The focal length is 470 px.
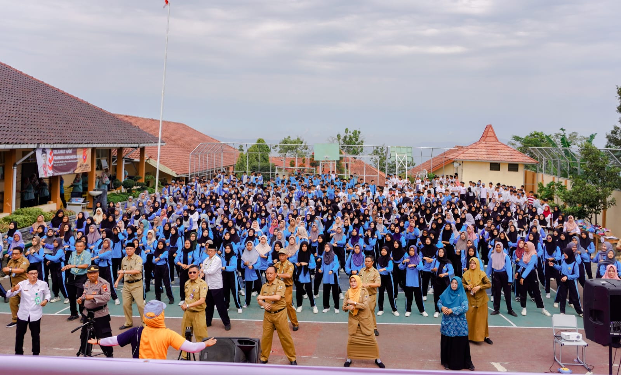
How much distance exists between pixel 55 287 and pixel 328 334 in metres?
6.14

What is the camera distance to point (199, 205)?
1546 centimetres

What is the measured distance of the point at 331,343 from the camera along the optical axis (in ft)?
26.8

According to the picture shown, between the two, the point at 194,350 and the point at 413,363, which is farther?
the point at 413,363

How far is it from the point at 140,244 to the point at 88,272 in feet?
10.7

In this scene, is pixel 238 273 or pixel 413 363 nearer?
pixel 413 363

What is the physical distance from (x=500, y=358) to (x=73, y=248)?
897 cm

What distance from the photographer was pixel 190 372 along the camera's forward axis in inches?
48.4

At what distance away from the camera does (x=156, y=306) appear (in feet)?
15.0

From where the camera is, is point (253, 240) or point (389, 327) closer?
point (389, 327)

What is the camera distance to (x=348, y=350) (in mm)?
7344

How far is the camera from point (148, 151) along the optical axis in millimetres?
27125

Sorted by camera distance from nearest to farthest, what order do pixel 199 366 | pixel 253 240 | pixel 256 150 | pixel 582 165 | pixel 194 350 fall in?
pixel 199 366, pixel 194 350, pixel 253 240, pixel 582 165, pixel 256 150

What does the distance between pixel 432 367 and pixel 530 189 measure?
21477 mm

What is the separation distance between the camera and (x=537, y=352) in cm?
784

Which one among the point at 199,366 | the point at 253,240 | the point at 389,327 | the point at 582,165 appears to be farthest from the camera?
the point at 582,165

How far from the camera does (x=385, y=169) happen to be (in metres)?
22.6

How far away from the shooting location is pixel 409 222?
12.8m

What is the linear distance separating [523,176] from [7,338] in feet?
79.4

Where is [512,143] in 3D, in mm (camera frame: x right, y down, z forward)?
(16805, -3643, 39062)

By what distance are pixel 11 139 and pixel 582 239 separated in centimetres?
1654

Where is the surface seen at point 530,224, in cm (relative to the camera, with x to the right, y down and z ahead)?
(666, 111, 1420)

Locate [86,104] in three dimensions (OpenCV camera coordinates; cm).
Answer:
(-1103, -408, 2303)
